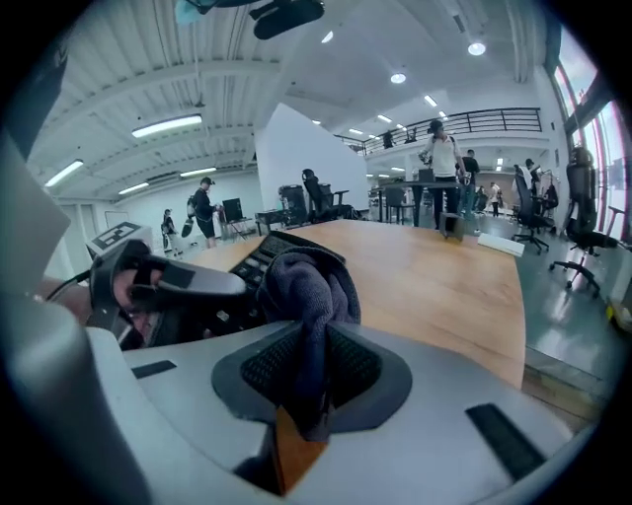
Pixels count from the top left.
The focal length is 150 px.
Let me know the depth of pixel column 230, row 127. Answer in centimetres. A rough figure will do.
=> 243
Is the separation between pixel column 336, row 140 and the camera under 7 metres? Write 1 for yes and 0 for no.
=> 1
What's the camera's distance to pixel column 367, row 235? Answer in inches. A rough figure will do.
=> 25
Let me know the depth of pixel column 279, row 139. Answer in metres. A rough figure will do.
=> 2.89
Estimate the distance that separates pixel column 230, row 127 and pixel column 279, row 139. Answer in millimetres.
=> 1143
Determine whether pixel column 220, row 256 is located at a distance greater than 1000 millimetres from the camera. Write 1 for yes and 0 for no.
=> 0
